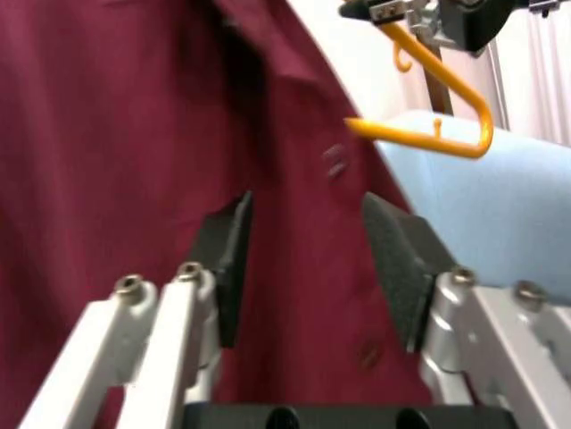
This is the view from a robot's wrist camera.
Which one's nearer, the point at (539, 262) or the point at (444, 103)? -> I'd say the point at (539, 262).
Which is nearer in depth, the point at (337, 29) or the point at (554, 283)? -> The point at (554, 283) is closest.
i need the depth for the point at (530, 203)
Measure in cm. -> Somewhere near 55.2cm.
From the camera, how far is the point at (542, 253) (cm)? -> Depth: 56.0cm.
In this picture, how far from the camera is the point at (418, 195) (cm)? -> The depth is 75.3cm.
